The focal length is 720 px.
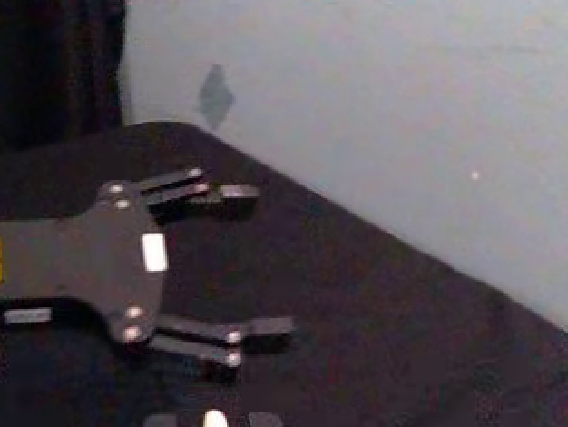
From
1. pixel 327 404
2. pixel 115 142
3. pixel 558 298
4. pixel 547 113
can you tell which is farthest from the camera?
pixel 115 142

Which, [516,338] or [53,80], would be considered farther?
[53,80]

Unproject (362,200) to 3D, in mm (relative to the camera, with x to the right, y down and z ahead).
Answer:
(65, -11, 637)

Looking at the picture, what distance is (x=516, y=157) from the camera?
19.80 inches

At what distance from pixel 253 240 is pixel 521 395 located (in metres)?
0.241

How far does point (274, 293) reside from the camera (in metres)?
0.533

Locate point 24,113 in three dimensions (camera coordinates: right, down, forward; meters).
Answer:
(-0.349, -0.135, 0.923)

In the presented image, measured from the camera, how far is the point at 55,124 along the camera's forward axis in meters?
0.933

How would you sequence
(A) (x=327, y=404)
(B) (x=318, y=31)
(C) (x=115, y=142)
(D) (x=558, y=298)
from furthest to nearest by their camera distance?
1. (C) (x=115, y=142)
2. (B) (x=318, y=31)
3. (D) (x=558, y=298)
4. (A) (x=327, y=404)

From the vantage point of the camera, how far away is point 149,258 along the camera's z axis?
1.008 ft

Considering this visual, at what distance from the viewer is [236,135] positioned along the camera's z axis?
2.519 feet

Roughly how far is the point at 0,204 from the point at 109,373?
0.279m

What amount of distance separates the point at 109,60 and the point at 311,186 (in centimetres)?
38.7

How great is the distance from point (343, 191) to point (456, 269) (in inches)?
5.15

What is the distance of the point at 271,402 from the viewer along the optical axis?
0.430 m

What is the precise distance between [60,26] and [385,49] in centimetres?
47.4

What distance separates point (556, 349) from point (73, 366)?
0.999 feet

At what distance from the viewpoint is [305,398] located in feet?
1.427

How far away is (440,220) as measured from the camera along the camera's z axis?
573 mm

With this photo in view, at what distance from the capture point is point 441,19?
1.703 ft

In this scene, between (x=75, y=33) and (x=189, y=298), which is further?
(x=75, y=33)

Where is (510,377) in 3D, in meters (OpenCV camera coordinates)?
(0.135, 0.099, 0.456)
